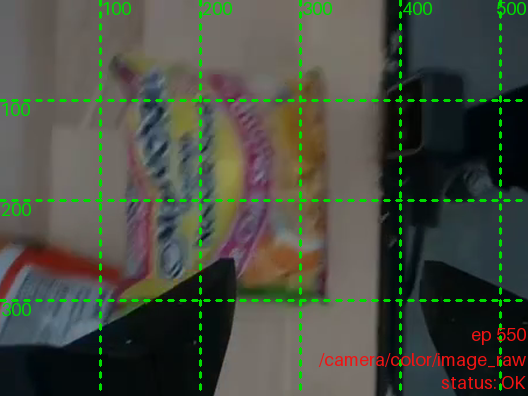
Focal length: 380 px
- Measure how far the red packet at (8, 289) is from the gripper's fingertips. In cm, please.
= 16
